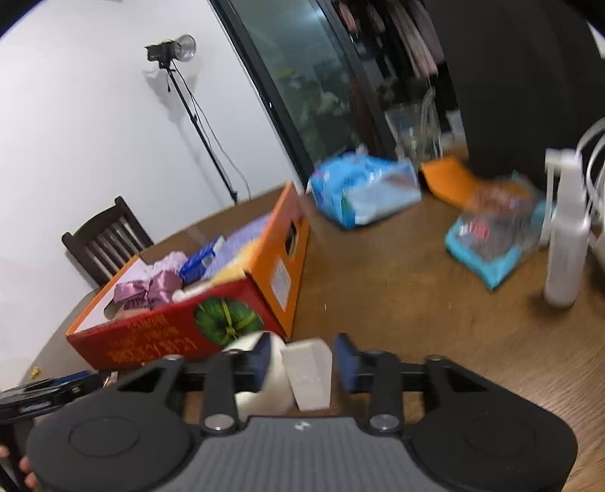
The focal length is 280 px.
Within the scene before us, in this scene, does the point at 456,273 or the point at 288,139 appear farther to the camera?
the point at 288,139

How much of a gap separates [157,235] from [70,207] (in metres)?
0.510

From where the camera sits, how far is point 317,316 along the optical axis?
0.230 meters

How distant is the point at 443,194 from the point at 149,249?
0.469m

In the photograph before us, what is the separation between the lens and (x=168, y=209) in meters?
1.402

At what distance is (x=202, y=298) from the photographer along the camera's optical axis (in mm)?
192

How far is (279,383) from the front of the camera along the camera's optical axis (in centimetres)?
15.4

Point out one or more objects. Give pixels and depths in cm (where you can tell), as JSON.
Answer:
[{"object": "white paper roll", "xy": [281, 385], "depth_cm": 15.5}, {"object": "blue-edged bag", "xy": [492, 242], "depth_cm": 17.8}, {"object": "white spray bottle", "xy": [567, 235]}, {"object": "blue pack", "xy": [363, 189], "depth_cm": 30.1}]

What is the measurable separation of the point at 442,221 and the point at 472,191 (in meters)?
0.072

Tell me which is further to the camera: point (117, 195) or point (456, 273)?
point (117, 195)

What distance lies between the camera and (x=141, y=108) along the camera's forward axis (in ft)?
4.166

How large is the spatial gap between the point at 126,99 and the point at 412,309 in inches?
70.07

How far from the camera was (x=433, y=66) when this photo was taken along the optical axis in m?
1.919

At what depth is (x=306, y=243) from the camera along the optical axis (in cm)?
34.0

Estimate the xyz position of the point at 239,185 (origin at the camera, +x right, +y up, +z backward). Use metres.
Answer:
(-0.423, 0.587, -1.779)

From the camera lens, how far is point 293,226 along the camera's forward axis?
308 millimetres

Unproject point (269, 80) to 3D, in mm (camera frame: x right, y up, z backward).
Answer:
(-211, 1231, -1475)

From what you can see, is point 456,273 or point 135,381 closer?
point 135,381
